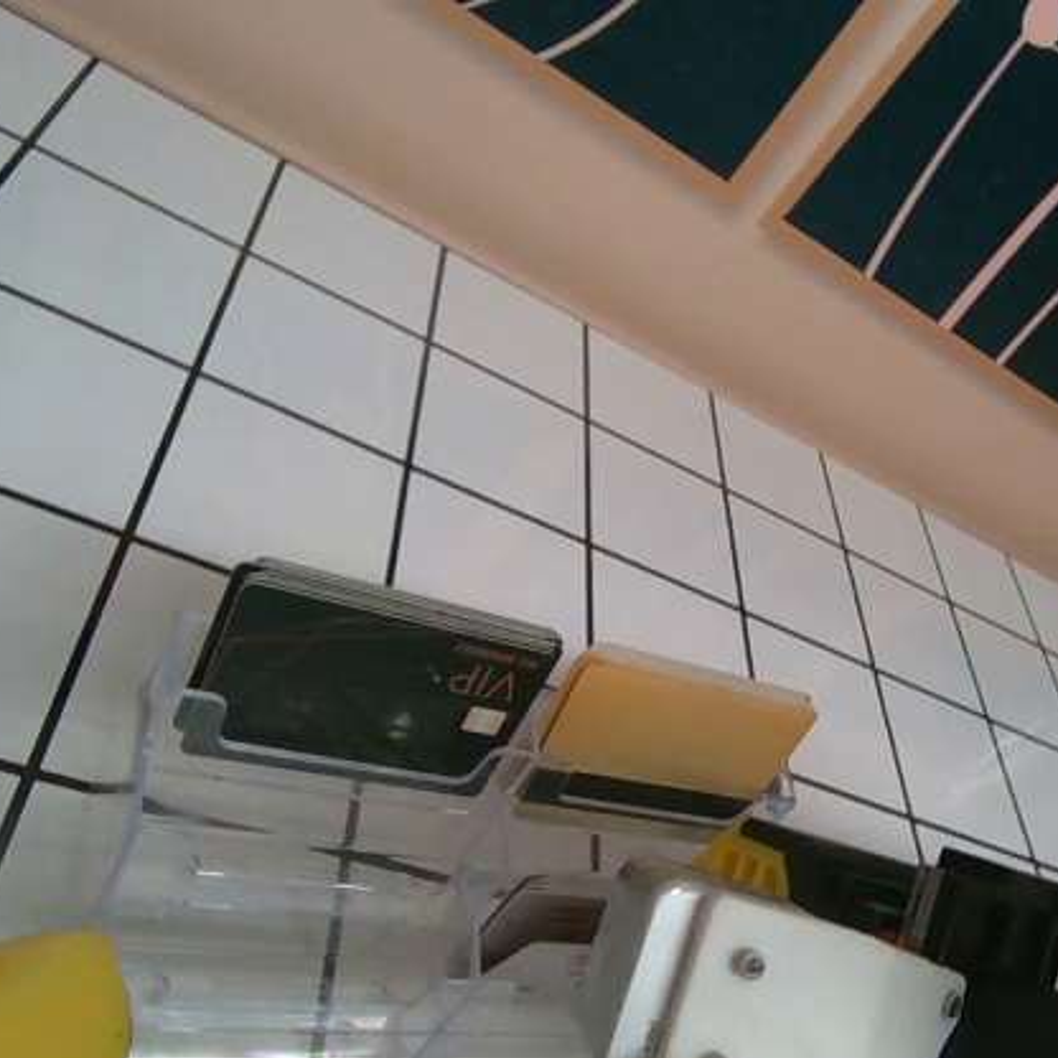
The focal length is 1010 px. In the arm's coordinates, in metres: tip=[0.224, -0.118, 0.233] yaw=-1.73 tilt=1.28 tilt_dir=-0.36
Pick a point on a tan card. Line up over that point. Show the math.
Tan card: at (649, 726)
Where the gripper would land: below the picture
Offset right in the picture ≈ 0.091 m
Offset up in the picture ≈ 0.143 m
Picture right, in the arm's axes = (cos(yaw), sin(yaw)) = (cos(-1.73), sin(-1.73)) = (-0.159, -0.987)
Picture up, in the arm's axes = (-sin(yaw), cos(yaw)) = (0.987, -0.159)
Move = offset right × picture right + offset up × picture up = 0.091 × (-0.159, -0.987) + 0.143 × (0.987, -0.159) = (0.127, -0.113) m
New position = tip + move = (0.224, -0.118) + (0.127, -0.113) = (0.351, -0.231) m
Length of the move = √(0.127² + (-0.113)²) = 0.170 m
Already lined up (within 0.02 m)? 0.170 ≥ 0.02, so no
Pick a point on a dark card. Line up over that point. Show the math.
Dark card: at (380, 675)
Where the gripper would land: below the picture
Offset right in the picture ≈ 0.008 m
Offset up in the picture ≈ 0.125 m
Picture right, in the arm's axes = (cos(yaw), sin(yaw)) = (cos(-1.73), sin(-1.73)) = (-0.159, -0.987)
Picture up, in the arm's axes = (-sin(yaw), cos(yaw)) = (0.987, -0.159)
Move = offset right × picture right + offset up × picture up = 0.008 × (-0.159, -0.987) + 0.125 × (0.987, -0.159) = (0.122, -0.028) m
New position = tip + move = (0.224, -0.118) + (0.122, -0.028) = (0.346, -0.146) m
Length of the move = √(0.122² + (-0.028)²) = 0.125 m
Already lined up (within 0.02 m)? 0.125 ≥ 0.02, so no
